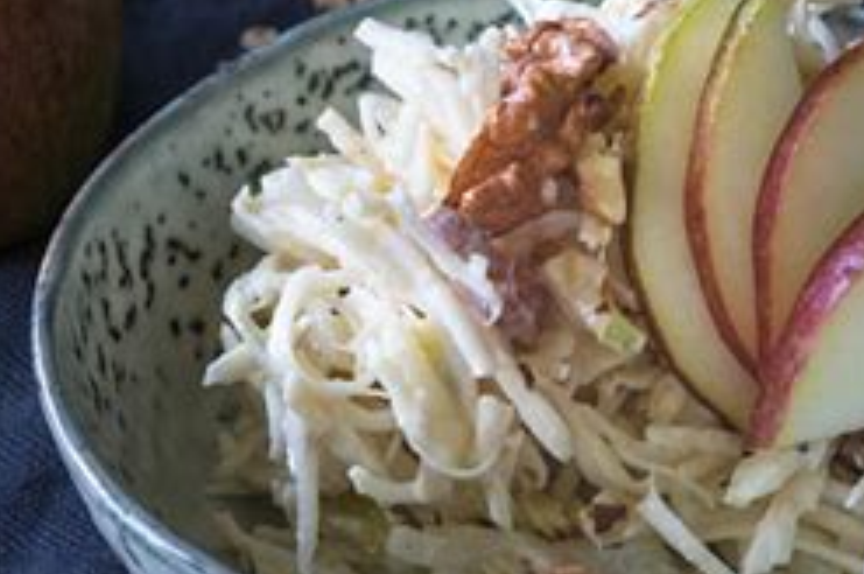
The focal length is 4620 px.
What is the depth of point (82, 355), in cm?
64.2
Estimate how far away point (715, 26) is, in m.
0.636
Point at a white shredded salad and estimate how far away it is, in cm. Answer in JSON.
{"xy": [585, 407], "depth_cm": 62.9}
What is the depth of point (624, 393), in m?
0.633
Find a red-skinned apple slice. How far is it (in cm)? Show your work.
Position in the image: (669, 201)
Edges: (683, 1), (704, 400)
Size in the image = √((704 − 683)² + (400 − 1)²) = 400 px
Actual size ≈ 5.5 cm
Depth = focal length × actual size / size in the image = 4620 × 5.5 / 400 = 63.5 cm
